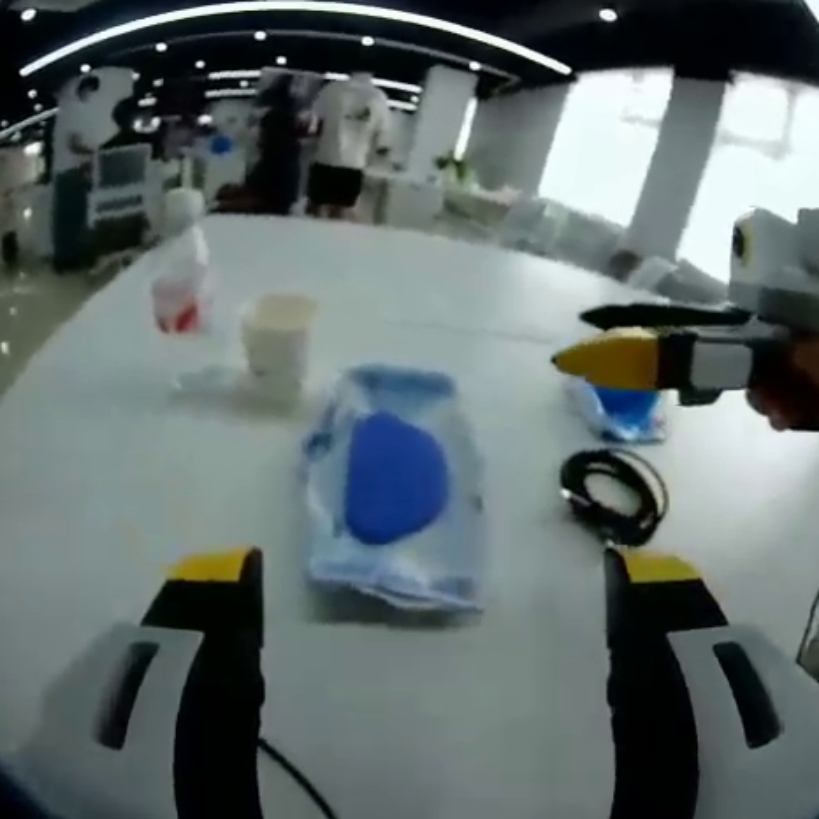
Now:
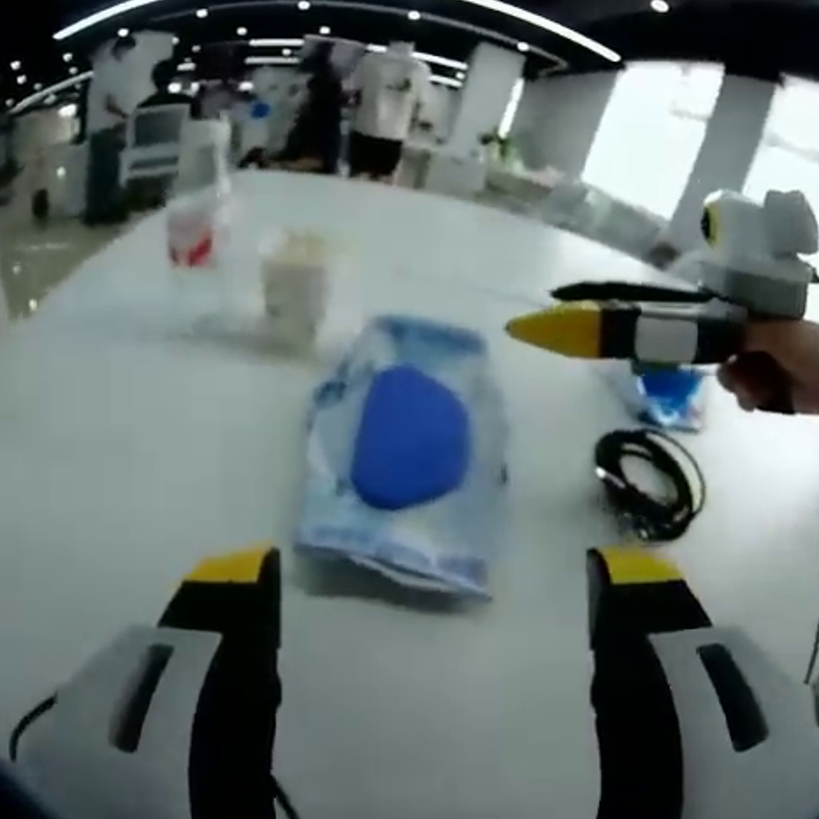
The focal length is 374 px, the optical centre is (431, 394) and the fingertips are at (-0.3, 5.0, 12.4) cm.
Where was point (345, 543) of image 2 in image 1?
[348, 576]
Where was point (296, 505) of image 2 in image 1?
[299, 547]
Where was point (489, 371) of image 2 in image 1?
[461, 410]
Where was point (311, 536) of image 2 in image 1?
[318, 572]
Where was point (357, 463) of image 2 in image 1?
[349, 505]
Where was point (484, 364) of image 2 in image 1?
[456, 404]
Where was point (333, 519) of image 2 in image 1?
[334, 556]
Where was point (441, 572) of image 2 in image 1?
[433, 593]
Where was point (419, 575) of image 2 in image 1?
[414, 598]
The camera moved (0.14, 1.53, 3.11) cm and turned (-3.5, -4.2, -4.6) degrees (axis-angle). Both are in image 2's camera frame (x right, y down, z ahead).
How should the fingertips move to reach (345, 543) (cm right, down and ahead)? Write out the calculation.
Match in image 1: (348, 576)
Lens distortion: too large to triangulate
Depth by eye: about 15.9 cm
Right of the camera: about -4.0 cm
Down from the camera: about 6.9 cm
From the fingertips = (right, down, depth) - fingertips = (-4.0, 6.9, 15.9) - (-0.3, 5.0, 12.4) = (-3.7, 1.9, 3.5) cm
Would the fingertips close on that exact spot? no
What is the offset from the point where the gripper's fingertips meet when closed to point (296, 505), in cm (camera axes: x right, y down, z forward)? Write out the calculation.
Match in image 1: (299, 547)
Lens distortion: too large to triangulate
Depth by eye: about 18.9 cm
Right of the camera: about -7.4 cm
Down from the camera: about 6.1 cm
From the fingertips = (right, down, depth) - fingertips = (-7.4, 6.1, 18.9) - (-0.3, 5.0, 12.4) = (-7.1, 1.1, 6.5) cm
Would the fingertips close on that exact spot? no
